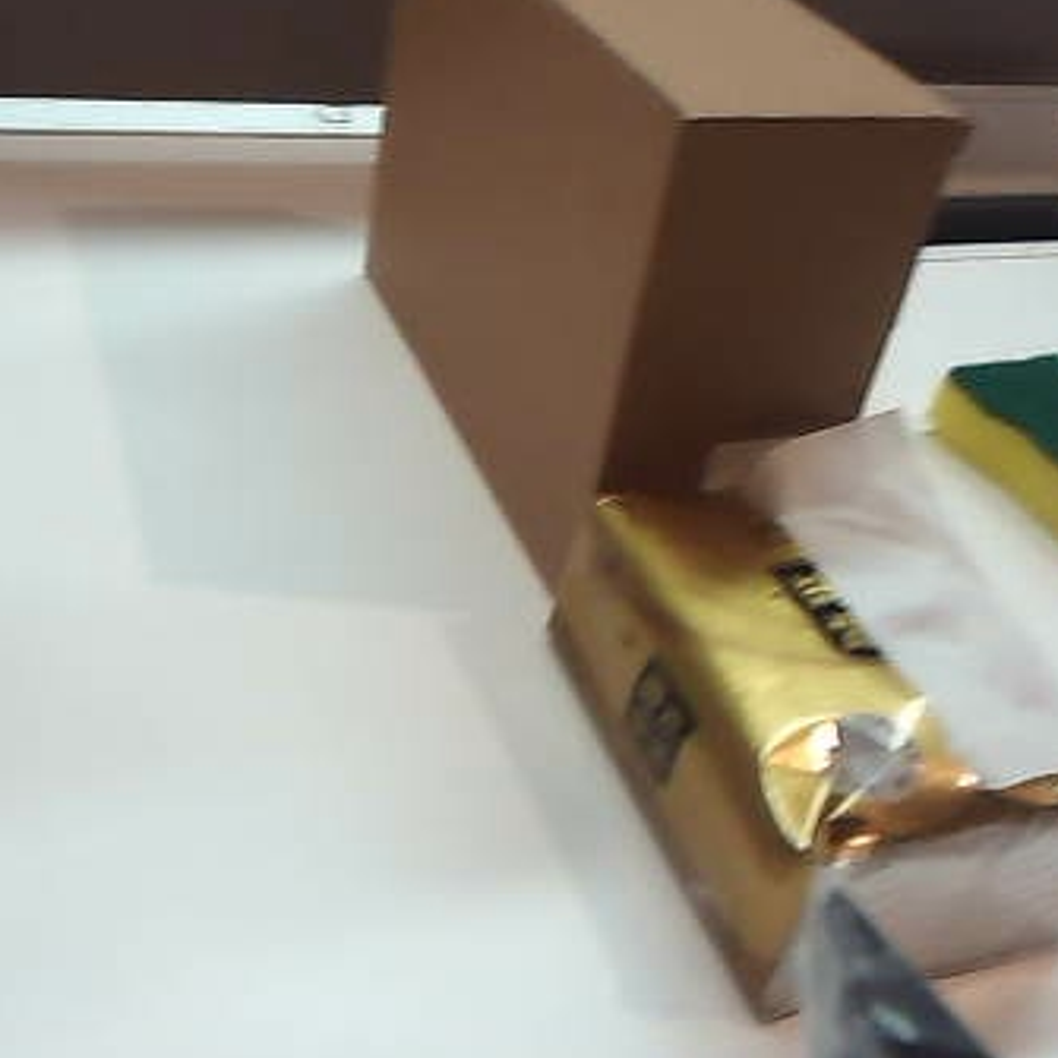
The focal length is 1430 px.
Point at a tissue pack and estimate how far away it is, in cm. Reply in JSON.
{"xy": [784, 759], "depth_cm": 34.5}
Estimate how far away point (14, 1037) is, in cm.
31.1
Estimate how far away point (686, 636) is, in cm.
37.8
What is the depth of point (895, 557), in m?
0.410
